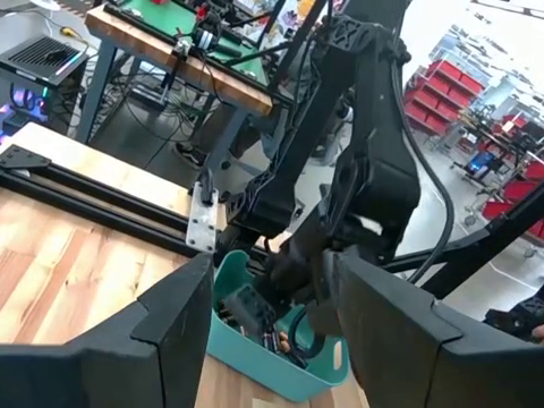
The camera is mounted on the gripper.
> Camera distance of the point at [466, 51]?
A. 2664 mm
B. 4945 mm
B.
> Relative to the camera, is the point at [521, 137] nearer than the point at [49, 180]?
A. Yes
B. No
B.
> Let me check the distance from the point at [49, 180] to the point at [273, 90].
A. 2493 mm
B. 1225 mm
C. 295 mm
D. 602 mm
B.
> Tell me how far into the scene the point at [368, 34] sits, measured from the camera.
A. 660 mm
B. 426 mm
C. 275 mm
B.
